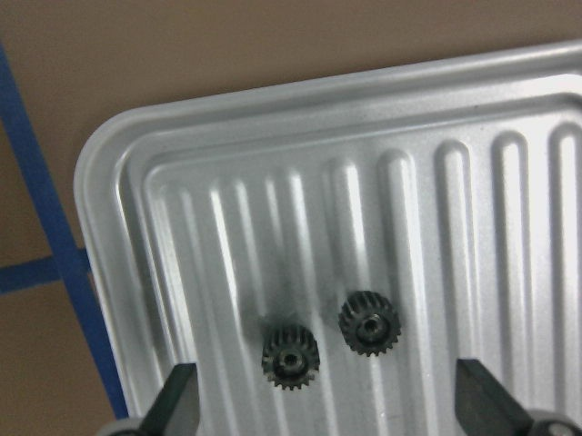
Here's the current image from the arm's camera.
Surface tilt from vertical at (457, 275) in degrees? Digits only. 90
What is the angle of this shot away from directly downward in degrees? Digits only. 11
